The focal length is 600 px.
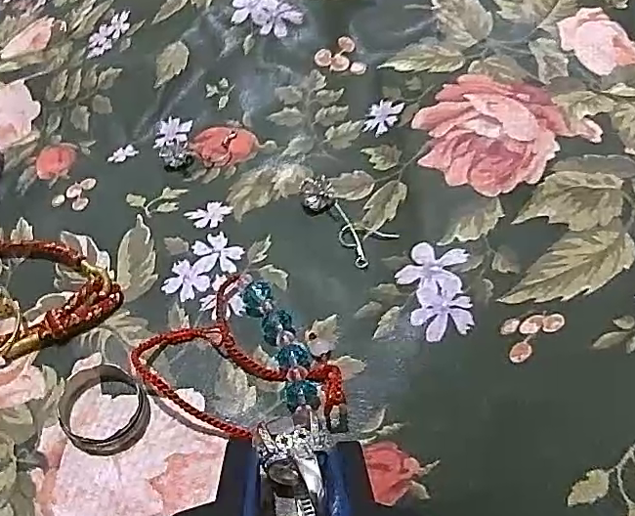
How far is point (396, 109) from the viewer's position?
0.644 ft

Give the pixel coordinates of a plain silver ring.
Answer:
(105, 409)

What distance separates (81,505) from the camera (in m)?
0.120

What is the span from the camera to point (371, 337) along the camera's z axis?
0.478ft

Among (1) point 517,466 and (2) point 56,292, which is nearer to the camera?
(1) point 517,466

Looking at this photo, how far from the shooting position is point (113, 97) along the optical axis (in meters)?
0.217

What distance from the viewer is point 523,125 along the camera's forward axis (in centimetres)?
17.2

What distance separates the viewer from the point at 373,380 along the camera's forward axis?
0.136 m

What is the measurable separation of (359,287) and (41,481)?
9.3 centimetres

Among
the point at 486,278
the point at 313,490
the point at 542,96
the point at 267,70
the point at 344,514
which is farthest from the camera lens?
the point at 267,70

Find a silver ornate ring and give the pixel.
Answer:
(298, 456)

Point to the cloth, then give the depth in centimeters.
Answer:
[596, 256], 12.9 centimeters

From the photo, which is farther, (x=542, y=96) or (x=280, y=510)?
(x=542, y=96)

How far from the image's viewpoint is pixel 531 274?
13.7cm

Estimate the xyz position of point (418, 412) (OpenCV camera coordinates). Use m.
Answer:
(0.021, 0.032, 0.123)

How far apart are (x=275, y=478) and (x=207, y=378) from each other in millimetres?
35

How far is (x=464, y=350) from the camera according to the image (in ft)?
0.428

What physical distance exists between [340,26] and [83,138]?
106 millimetres

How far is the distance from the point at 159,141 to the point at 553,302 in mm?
145

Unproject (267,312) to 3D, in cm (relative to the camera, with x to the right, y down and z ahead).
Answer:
(-1.3, 1.4, 15.3)
